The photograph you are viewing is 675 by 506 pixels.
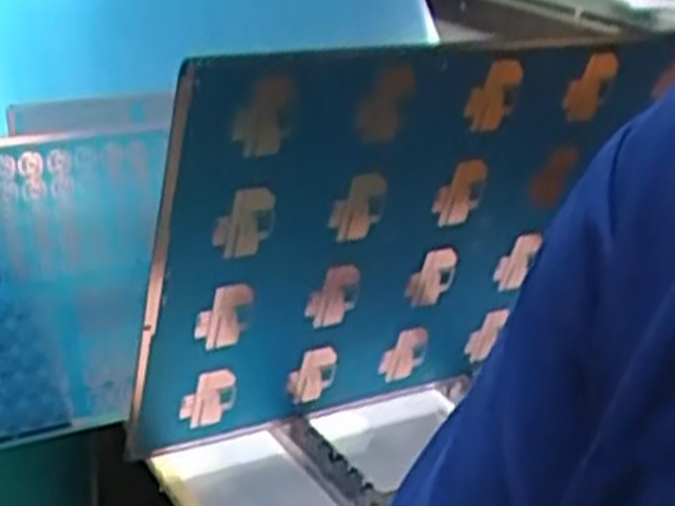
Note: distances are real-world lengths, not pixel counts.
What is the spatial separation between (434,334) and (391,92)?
9.97 inches

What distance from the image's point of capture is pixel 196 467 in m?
0.79

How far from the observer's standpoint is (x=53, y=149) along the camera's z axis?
2.637ft

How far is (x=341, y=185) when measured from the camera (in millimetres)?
704

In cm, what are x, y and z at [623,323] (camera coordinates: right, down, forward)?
(7.1, 1.8, 27.0)

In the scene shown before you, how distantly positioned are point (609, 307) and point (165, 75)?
1053 millimetres

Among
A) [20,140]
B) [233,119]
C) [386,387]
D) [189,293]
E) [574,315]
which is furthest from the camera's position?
[386,387]

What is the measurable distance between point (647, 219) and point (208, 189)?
16.03 inches

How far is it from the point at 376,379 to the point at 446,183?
186 millimetres

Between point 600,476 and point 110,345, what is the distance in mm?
600

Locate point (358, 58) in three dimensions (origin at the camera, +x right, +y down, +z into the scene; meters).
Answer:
(0.012, -0.116, 0.638)

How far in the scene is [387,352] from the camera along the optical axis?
844 millimetres

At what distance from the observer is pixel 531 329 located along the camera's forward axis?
0.31 m

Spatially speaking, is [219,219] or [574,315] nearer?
[574,315]

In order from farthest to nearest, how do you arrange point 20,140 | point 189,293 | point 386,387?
1. point 386,387
2. point 20,140
3. point 189,293

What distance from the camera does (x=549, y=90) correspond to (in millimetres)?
750

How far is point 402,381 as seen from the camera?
2.884 ft

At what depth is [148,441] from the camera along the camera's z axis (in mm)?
776

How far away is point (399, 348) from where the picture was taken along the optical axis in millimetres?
849

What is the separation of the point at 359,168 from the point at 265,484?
256 mm

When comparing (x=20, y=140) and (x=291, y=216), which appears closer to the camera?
(x=291, y=216)

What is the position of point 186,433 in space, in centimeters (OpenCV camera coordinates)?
(-11.2, 13.3, 78.4)

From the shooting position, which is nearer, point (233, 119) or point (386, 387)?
point (233, 119)
